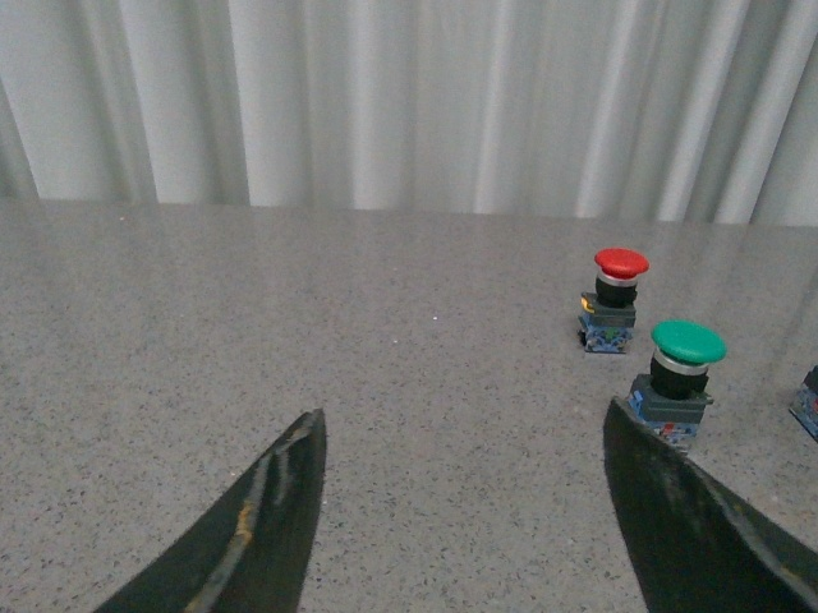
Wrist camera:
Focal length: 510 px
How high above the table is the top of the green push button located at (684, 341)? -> 7.6 cm
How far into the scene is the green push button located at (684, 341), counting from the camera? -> 27.3 cm
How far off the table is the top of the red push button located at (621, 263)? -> 7.7 cm
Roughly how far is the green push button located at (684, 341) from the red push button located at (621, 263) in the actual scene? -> 10.2 cm
